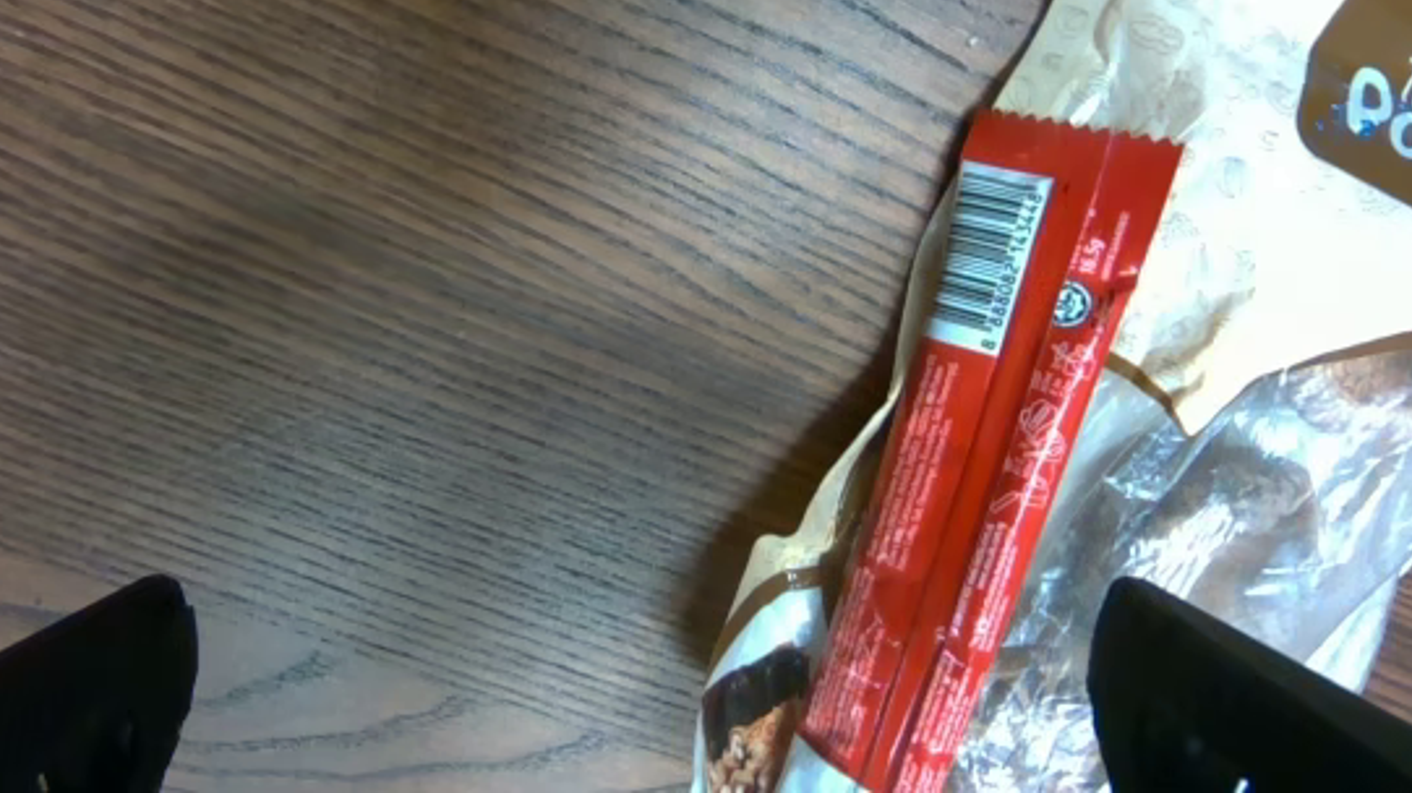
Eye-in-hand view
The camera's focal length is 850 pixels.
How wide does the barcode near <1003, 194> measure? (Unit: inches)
About 0.5 in.
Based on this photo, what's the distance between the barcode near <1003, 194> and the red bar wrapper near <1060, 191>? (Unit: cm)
About 0.9 cm.
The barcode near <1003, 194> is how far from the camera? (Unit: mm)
About 149 mm.
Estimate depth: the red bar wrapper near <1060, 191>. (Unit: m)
About 0.145 m.
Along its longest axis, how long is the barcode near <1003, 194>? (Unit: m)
About 0.032 m.
